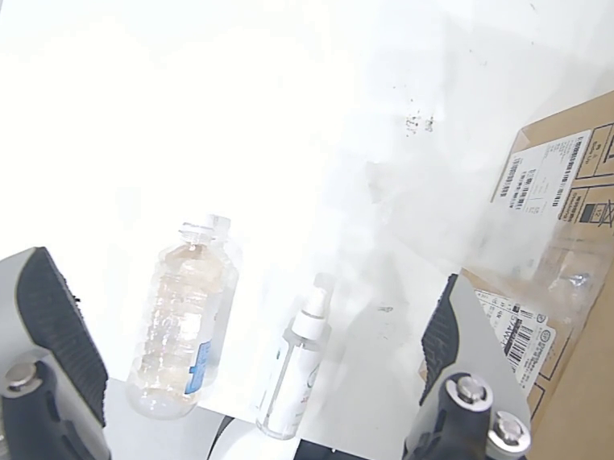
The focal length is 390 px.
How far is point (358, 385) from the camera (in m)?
0.37
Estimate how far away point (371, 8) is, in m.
0.32
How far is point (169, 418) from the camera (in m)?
0.32
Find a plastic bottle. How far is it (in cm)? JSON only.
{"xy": [168, 372], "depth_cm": 32.6}
